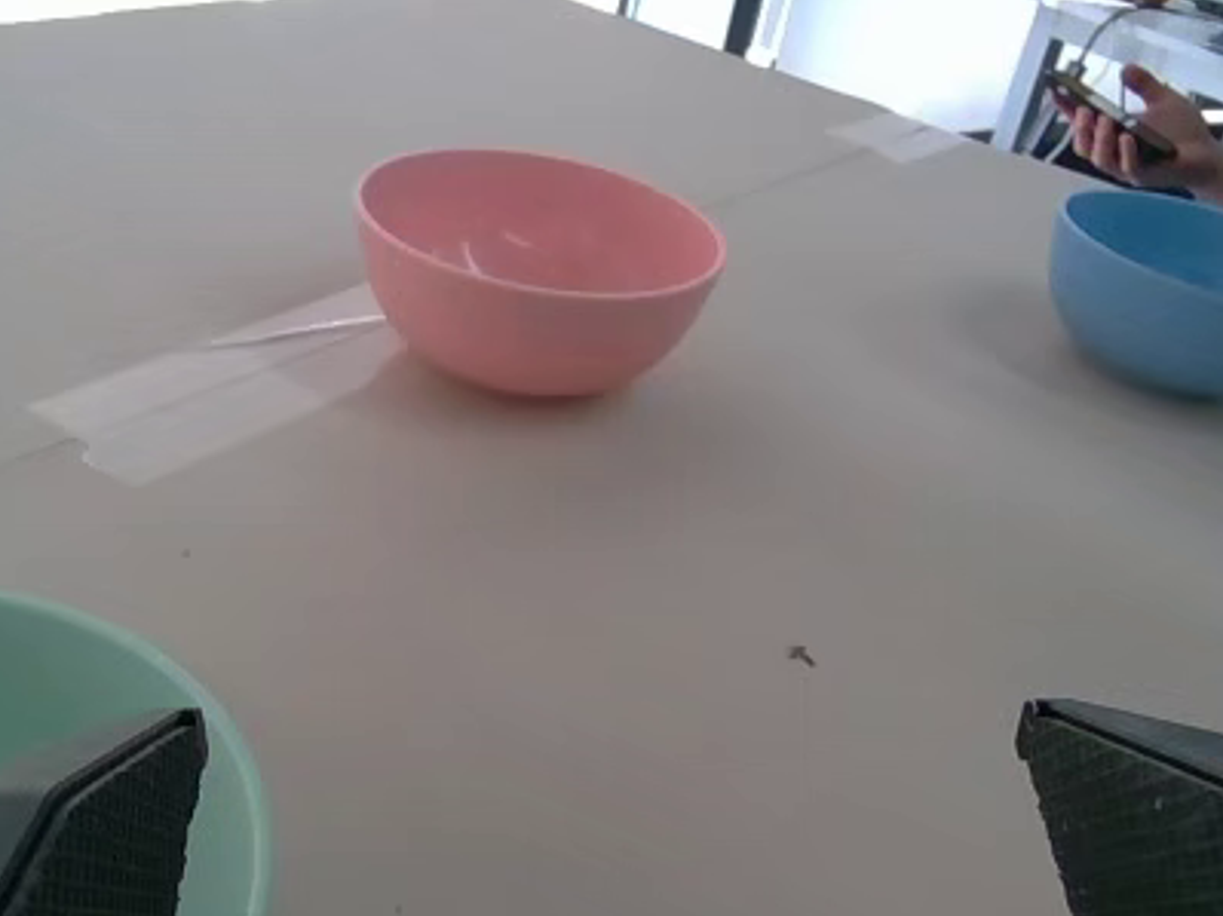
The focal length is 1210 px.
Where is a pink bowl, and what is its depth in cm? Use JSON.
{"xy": [577, 298], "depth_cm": 36.4}
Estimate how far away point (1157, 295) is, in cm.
46.3
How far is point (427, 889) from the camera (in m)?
0.256
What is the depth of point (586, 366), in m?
0.392
